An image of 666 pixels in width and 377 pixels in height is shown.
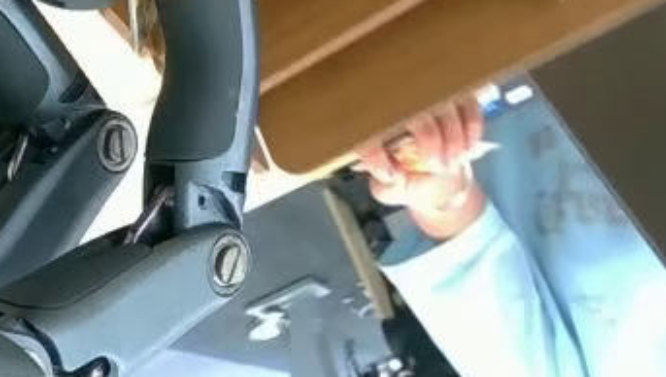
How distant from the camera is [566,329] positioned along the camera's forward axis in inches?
33.76

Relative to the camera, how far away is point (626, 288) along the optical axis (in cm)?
84.0

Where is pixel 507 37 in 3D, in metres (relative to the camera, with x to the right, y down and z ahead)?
(0.046, -0.042, 0.238)

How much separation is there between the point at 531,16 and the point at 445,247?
2.001ft

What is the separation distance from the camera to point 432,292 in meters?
0.848

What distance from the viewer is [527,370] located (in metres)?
0.843

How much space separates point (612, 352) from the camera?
83.4 centimetres

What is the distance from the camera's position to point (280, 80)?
236 millimetres

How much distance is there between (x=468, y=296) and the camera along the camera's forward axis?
2.764 feet

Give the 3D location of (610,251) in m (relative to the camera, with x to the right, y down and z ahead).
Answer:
(0.250, 0.055, 0.849)

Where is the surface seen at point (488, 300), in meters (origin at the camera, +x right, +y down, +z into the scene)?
(0.139, 0.101, 0.842)

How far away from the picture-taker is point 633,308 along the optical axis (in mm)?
836

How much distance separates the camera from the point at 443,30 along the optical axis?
24.2 cm
